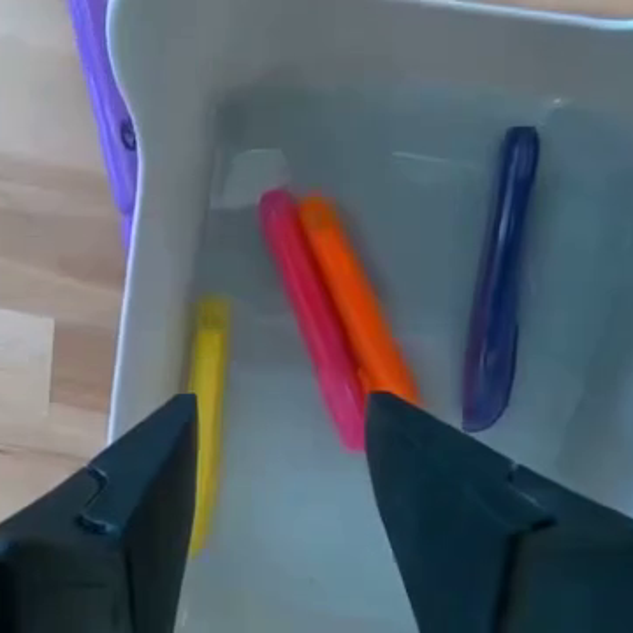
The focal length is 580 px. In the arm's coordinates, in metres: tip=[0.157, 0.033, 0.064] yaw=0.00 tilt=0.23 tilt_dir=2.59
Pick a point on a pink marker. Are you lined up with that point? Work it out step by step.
Pink marker: at (319, 324)
Spot straight below the gripper: (313, 319)
Error right in the image ≈ 0.001 m
Error up in the image ≈ -0.002 m
Image right, in the arm's axes = (cos(yaw), sin(yaw)) = (cos(0.00), sin(0.00)) = (1.000, 0.000)
Image up, in the arm's axes = (-sin(yaw), cos(yaw)) = (0.000, 1.000)
Move = error right × image right + error up × image up = 0.001 × (1.000, 0.000) + (-0.002) × (0.000, 1.000) = (0.001, -0.002) m
New position = tip + move = (0.157, 0.033) + (0.001, -0.002) = (0.158, 0.031) m
Distance to move = √(0.001² + (-0.002)²) = 0.002 m
Lined up (within 0.02 m)? 0.002 < 0.02, so yes
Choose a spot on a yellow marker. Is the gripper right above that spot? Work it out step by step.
Yellow marker: at (213, 310)
Spot straight below the gripper: (313, 319)
Error right in the image ≈ -0.034 m
Error up in the image ≈ 0.000 m
Image right, in the arm's axes = (cos(yaw), sin(yaw)) = (cos(0.00), sin(0.00)) = (1.000, 0.000)
Image up, in the arm's axes = (-sin(yaw), cos(yaw)) = (0.000, 1.000)
Move = error right × image right + error up × image up = -0.034 × (1.000, 0.000) + 0.000 × (0.000, 1.000) = (-0.034, 0.000) m
New position = tip + move = (0.157, 0.033) + (-0.034, 0.000) = (0.123, 0.033) m
Distance to move = √((-0.034)² + 0.000²) = 0.034 m
Lined up (within 0.02 m)? 0.034 ≥ 0.02, so no
